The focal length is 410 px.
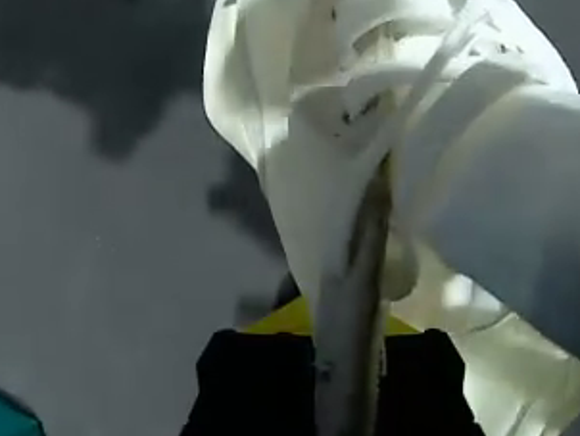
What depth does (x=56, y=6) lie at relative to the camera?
0.240 m

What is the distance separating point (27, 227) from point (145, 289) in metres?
0.109

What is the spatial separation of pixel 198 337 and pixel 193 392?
47 millimetres

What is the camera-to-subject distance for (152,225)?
25.1 centimetres

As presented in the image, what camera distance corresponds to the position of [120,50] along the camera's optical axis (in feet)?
0.783

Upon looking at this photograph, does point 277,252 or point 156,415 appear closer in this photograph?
point 277,252

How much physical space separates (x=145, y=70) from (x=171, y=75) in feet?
0.067

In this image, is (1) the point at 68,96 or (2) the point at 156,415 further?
(2) the point at 156,415

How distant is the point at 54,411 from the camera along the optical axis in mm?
287

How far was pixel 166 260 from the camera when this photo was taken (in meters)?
0.254

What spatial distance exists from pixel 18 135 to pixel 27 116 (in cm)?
1.7

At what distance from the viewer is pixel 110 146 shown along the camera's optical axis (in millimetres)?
248

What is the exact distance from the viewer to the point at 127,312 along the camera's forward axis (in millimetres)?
263

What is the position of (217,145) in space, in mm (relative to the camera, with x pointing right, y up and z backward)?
(-44, 43, -240)

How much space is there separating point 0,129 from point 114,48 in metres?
0.123

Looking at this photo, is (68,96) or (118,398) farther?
(118,398)

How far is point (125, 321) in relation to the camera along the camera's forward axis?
0.264 m

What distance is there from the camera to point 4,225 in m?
0.267

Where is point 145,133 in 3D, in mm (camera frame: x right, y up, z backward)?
(-93, 50, -244)

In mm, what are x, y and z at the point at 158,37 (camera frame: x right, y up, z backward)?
(-89, 112, -235)

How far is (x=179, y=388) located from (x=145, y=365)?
29mm
